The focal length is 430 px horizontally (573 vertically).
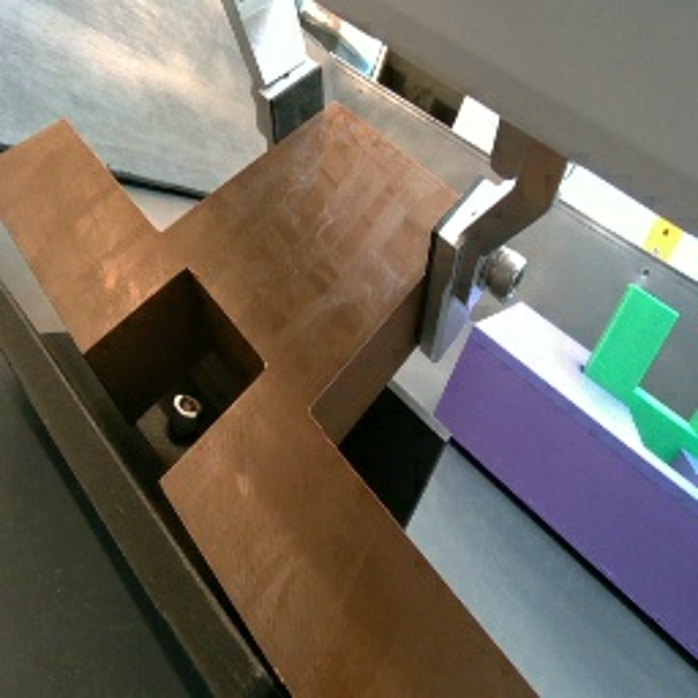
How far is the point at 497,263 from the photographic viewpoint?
103 millimetres

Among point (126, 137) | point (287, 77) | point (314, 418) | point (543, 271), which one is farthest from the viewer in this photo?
point (543, 271)

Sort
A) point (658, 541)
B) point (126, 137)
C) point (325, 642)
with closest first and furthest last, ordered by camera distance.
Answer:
point (325, 642), point (658, 541), point (126, 137)

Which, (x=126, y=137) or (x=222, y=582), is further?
(x=126, y=137)

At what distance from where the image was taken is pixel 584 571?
0.221 m

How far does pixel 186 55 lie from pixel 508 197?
365 mm

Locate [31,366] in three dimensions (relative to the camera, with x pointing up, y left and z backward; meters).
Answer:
(-0.003, 0.064, -0.087)

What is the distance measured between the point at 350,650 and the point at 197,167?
1.135 ft

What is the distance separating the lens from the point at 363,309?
102 millimetres

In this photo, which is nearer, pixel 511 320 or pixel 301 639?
pixel 301 639

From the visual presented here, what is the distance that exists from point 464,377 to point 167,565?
201 mm

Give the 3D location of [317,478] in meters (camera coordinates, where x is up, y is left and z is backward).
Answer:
(-0.019, 0.005, -0.084)

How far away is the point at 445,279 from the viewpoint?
102 mm

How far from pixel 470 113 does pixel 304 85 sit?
0.528m

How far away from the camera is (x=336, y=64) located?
2.068ft

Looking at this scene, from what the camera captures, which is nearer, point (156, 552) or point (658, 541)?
point (156, 552)

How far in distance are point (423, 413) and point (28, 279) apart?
0.536ft

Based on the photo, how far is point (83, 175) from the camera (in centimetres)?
12.2

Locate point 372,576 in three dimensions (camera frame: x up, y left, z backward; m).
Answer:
(-0.030, -0.005, -0.075)

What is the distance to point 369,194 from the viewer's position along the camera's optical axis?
12.0 centimetres

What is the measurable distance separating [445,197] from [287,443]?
71 mm

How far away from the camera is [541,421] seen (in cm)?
22.6

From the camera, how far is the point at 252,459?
0.085 meters
